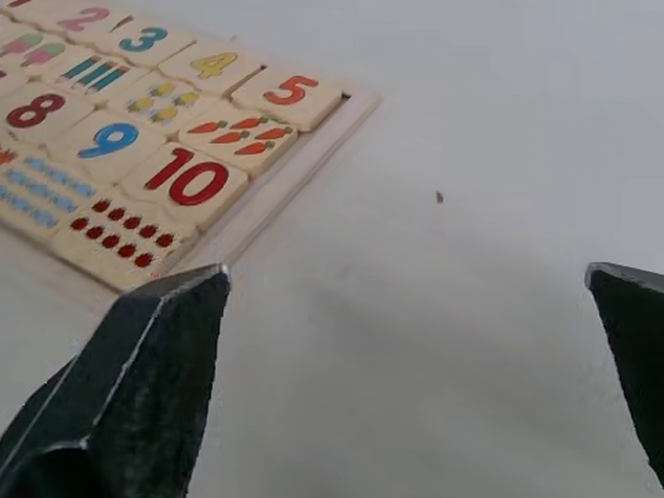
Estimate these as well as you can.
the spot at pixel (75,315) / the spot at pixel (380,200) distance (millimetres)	96
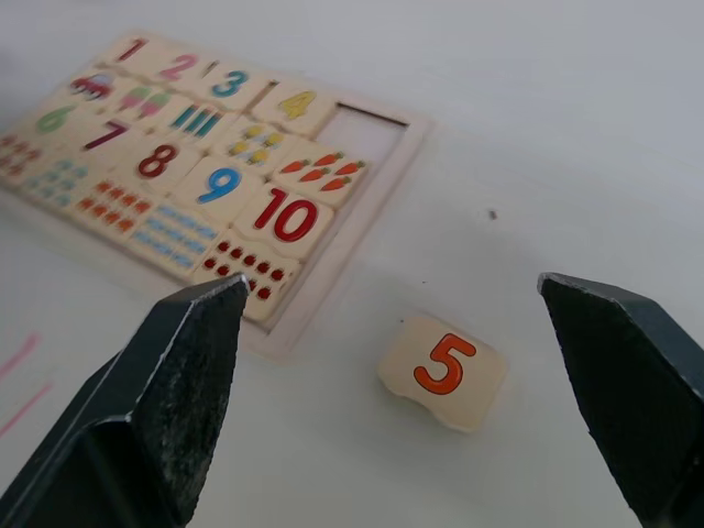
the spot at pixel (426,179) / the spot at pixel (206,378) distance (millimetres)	135
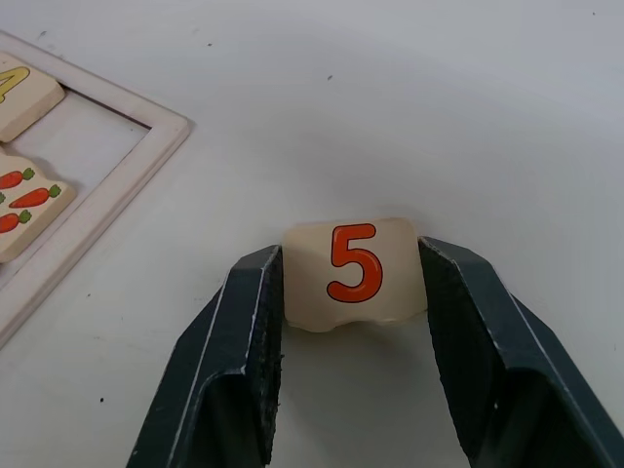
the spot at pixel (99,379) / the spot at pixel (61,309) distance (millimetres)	22
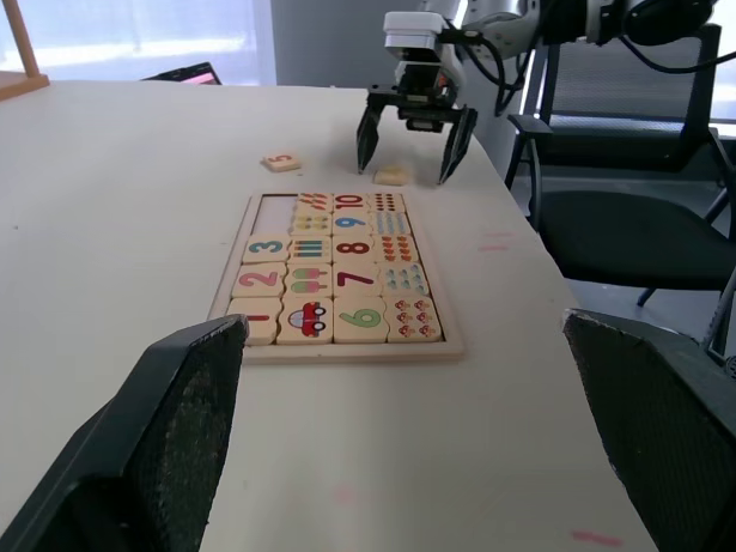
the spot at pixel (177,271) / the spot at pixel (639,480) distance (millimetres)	267
